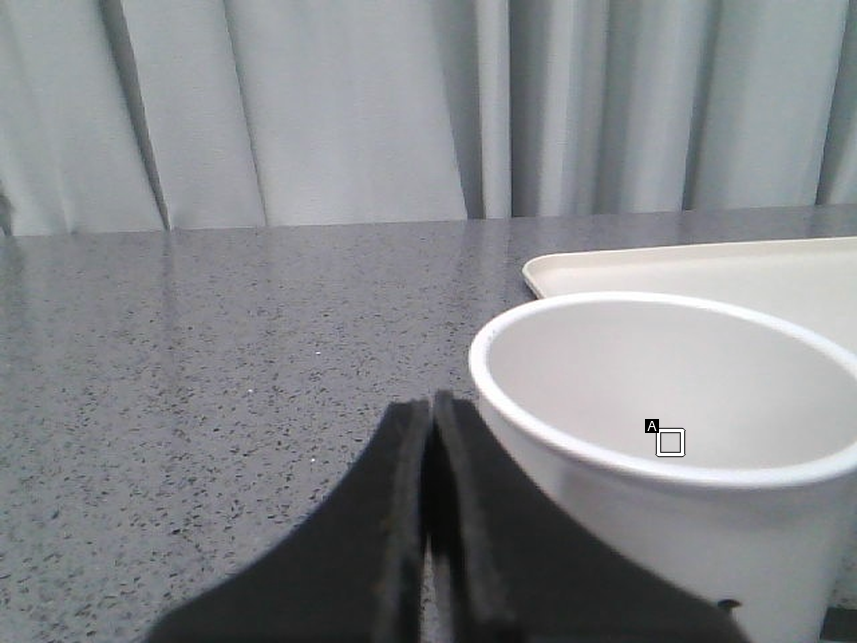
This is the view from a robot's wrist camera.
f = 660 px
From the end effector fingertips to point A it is 4.6in.
